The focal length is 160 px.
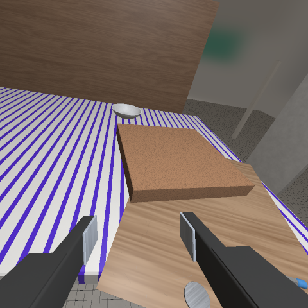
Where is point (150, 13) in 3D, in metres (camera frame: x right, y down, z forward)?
(-0.017, -0.526, 0.596)

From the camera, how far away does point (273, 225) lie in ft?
0.90

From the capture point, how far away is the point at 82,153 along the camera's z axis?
0.984ft

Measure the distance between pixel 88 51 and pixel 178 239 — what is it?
2.410 feet

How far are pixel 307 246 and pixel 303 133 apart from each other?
1501 mm

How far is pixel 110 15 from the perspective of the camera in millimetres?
574

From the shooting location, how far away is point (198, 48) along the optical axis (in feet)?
2.29

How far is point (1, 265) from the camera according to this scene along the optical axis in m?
0.14

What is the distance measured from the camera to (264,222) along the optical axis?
273mm

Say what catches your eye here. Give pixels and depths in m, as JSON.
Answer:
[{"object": "coin", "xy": [196, 296], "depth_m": 0.163}, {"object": "box", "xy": [175, 165], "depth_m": 0.291}, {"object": "bowl", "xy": [126, 110], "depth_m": 0.527}]

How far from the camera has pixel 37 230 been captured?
0.554 ft

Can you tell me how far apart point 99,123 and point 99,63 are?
383 millimetres

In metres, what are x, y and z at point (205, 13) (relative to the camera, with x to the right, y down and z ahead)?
(0.186, -0.535, 0.631)

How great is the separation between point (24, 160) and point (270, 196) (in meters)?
0.46

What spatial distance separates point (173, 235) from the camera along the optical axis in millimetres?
211
